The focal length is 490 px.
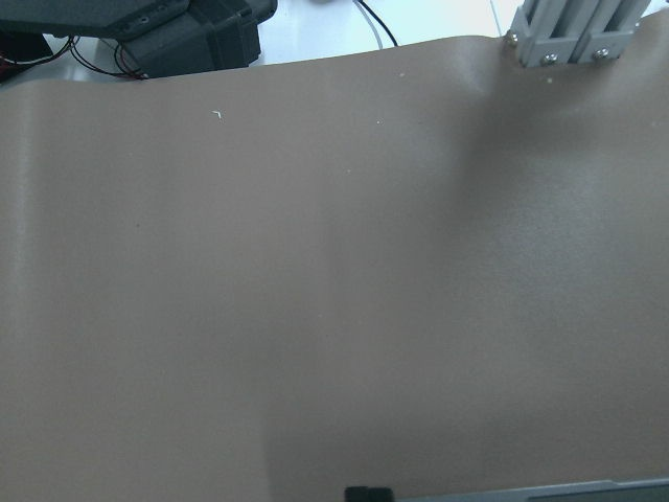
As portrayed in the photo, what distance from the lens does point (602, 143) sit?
0.968ft

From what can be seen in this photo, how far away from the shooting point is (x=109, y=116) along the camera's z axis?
1.064ft

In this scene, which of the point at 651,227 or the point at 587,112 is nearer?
the point at 651,227

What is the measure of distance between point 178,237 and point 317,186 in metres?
0.089

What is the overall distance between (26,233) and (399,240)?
227 millimetres

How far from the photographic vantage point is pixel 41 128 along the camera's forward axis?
323mm

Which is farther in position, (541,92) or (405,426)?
(541,92)

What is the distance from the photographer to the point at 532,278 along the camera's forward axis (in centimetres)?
26.9

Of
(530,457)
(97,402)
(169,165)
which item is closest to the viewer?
(530,457)

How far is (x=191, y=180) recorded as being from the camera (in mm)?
304

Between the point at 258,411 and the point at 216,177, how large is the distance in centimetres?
14.3

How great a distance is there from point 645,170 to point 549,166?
0.056m

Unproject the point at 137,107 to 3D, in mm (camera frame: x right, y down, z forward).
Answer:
(-132, -98, 326)

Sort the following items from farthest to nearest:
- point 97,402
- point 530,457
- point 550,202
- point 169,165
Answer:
point 169,165
point 550,202
point 97,402
point 530,457

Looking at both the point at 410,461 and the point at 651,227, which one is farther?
the point at 651,227

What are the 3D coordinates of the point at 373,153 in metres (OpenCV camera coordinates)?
(0.024, -0.063, 0.302)

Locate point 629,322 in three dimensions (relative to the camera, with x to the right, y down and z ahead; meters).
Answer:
(0.157, 0.037, 0.258)

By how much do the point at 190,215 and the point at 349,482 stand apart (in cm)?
17.5

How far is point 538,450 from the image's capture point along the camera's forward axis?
9.39 inches

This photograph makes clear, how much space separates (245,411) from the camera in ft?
0.832

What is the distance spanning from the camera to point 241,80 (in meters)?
0.328

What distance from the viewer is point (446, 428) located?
24.5 cm

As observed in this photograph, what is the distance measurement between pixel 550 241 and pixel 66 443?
0.284 meters
